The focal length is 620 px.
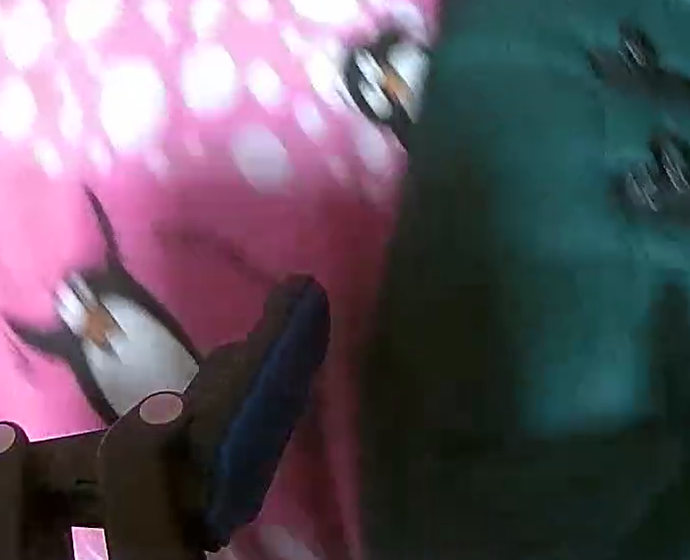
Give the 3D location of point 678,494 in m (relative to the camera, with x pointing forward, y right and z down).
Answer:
(0.098, 0.057, 0.043)

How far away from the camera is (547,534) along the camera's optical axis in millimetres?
98

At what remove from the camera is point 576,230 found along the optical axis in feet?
0.399

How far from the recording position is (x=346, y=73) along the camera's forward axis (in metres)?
0.152

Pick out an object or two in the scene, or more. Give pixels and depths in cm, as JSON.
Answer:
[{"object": "dark green padded jacket", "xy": [672, 104], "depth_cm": 14.2}, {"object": "pink penguin-print blanket", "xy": [49, 4], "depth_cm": 15.4}]

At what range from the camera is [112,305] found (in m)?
0.134

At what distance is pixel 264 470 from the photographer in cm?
8.8

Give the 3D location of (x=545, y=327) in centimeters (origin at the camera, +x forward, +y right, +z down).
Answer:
(11.3, 3.7, 1.0)

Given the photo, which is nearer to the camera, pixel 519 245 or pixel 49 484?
pixel 49 484

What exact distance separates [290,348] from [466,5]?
0.107 m

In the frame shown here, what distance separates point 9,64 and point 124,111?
42mm

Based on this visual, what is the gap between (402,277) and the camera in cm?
12.9

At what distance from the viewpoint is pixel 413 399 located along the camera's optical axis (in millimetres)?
119

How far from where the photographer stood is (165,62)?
5.86 inches

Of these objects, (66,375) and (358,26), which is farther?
(358,26)

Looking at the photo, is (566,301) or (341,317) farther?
(341,317)

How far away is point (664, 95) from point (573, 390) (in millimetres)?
89

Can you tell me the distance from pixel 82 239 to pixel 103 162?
1.9cm
